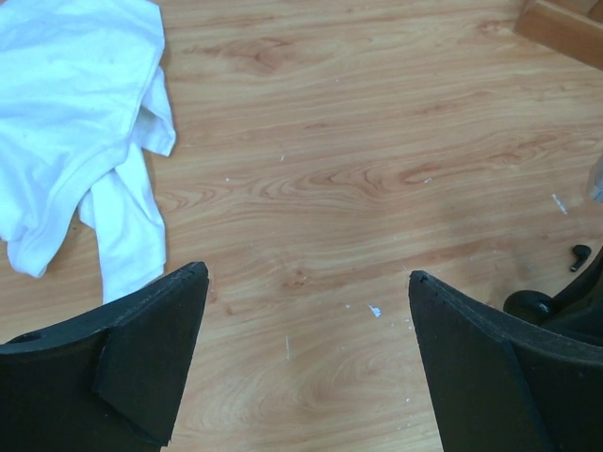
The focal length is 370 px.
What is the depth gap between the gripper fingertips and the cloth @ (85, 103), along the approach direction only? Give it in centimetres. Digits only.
22.9
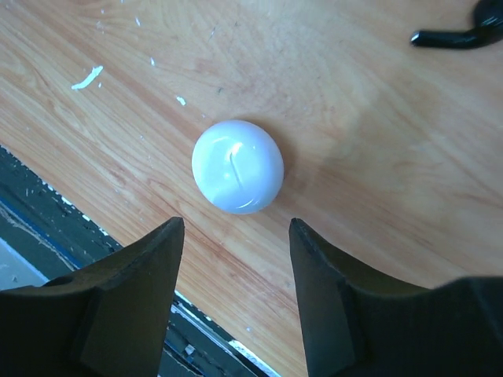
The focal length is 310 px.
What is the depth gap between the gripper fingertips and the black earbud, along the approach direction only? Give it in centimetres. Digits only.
2.6
